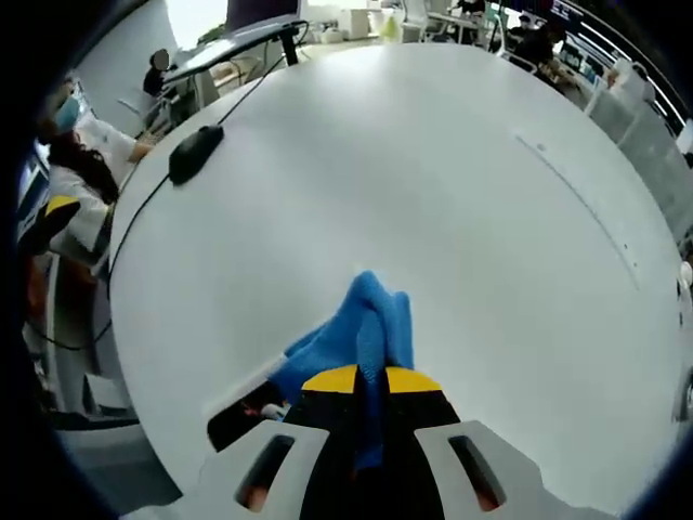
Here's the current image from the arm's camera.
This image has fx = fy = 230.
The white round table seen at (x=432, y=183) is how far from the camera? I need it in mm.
about 187 mm

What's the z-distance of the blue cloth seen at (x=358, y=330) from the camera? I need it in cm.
about 11.9 cm

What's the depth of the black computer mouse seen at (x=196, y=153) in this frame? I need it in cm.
about 20.6 cm

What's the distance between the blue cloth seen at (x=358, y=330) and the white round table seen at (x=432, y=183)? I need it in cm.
about 14.3 cm

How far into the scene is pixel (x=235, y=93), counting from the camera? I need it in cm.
about 31.1 cm

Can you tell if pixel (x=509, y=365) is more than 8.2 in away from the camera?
no

